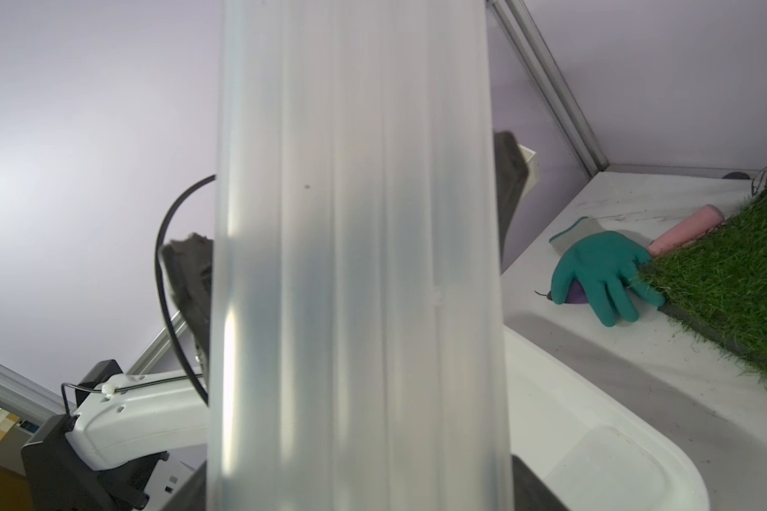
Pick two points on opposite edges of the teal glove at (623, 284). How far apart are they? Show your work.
True span ≈ 15.1 cm
Edges: (562, 256), (664, 303)
Span in the image = sqrt((664 - 562)^2 + (303 - 256)^2) = 112 px
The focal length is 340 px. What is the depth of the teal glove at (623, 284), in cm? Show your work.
Distance from the camera = focal length * true span / span in the image = 340 * 15.1 / 112 = 45.8 cm
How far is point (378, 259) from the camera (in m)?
0.08
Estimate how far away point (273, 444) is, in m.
0.08
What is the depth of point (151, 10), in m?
0.51
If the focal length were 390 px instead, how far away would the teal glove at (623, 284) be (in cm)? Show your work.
Distance from the camera = focal length * true span / span in the image = 390 * 15.1 / 112 = 52.6 cm
